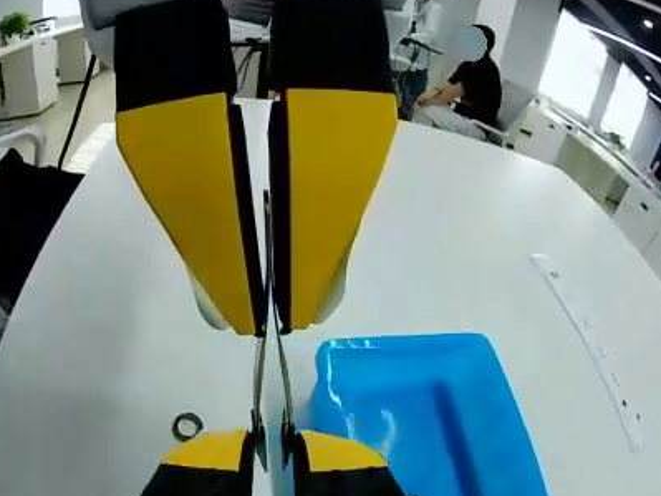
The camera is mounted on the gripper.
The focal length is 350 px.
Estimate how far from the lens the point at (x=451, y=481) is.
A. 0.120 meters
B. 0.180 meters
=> B.
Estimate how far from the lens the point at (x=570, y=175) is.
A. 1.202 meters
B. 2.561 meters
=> B.
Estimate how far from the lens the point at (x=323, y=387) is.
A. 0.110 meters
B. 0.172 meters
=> B.
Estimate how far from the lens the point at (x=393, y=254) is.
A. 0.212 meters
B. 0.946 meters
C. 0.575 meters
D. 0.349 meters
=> D.
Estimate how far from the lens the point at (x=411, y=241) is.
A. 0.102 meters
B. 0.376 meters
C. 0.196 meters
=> B.
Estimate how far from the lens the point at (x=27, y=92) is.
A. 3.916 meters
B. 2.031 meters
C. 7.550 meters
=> B.
